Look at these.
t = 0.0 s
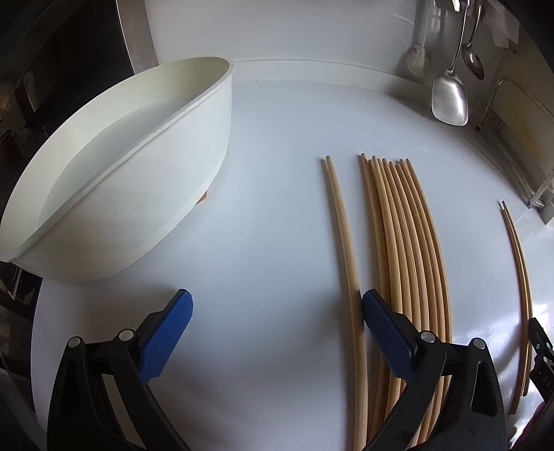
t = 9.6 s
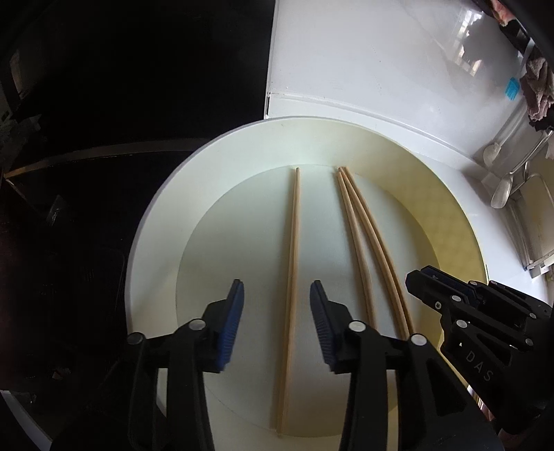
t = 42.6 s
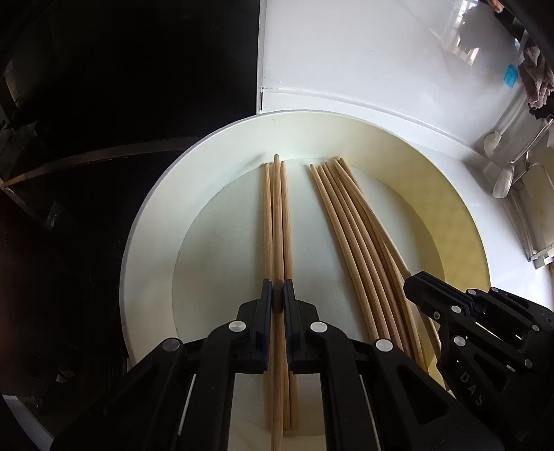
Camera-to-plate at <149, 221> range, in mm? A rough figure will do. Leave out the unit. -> 122
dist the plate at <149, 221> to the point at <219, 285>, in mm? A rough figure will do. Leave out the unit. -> 71
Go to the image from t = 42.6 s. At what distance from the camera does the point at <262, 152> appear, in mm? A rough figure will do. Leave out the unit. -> 192
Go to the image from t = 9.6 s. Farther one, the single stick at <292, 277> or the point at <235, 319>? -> single stick at <292, 277>
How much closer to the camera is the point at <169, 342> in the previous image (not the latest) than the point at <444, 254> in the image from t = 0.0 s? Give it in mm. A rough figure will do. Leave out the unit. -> 58
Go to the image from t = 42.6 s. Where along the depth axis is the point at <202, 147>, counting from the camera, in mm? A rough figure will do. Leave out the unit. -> 144
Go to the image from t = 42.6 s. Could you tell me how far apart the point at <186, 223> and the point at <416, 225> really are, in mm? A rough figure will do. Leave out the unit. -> 229
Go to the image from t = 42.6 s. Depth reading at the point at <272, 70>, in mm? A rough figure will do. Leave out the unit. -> 231
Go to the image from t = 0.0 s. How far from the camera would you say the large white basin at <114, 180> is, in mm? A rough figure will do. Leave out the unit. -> 69
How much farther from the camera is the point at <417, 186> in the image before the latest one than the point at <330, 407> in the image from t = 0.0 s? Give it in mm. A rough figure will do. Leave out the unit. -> 108
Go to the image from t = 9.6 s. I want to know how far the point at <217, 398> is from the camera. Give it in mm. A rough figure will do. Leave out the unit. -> 117
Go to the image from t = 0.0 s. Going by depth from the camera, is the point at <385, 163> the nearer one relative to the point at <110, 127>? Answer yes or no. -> yes
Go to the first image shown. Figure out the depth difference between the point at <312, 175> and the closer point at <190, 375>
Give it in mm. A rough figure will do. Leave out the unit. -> 78
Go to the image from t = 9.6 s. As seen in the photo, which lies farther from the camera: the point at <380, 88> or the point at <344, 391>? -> point at <380, 88>
